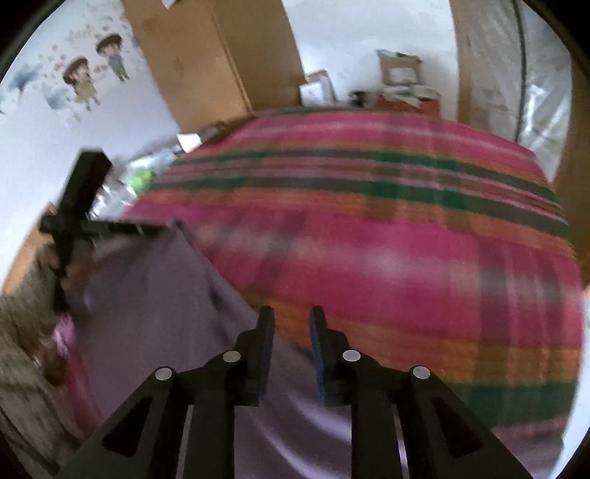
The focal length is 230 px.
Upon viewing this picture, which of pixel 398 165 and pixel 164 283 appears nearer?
pixel 164 283

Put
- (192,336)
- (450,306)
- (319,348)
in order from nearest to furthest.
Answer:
(319,348), (450,306), (192,336)

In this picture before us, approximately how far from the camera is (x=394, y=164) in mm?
262

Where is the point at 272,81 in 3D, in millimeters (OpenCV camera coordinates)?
(-121, -974, 1019)

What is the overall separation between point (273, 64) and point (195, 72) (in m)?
0.44

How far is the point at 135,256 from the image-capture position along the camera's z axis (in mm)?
251

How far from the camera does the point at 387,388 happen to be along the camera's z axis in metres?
0.06

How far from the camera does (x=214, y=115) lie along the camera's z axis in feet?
3.70

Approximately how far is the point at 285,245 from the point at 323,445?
175 millimetres

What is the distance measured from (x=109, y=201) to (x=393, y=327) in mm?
1367

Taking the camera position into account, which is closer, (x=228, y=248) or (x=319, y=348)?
(x=319, y=348)

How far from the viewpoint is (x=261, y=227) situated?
245 millimetres

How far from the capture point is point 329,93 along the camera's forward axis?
1.17 meters

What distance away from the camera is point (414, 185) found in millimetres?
228

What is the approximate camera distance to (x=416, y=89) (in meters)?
0.75

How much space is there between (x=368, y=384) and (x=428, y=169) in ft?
0.91

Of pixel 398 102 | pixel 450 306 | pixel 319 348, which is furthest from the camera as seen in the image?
pixel 398 102

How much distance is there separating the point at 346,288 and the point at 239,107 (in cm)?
120.1

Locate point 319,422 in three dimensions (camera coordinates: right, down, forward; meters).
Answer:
(0.016, 0.105, 0.111)

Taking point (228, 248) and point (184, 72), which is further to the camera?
point (184, 72)

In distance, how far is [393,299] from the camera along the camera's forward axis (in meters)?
0.16

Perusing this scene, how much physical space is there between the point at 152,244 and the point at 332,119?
15.65 inches

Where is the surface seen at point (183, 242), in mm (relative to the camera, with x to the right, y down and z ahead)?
(-125, -12, 238)
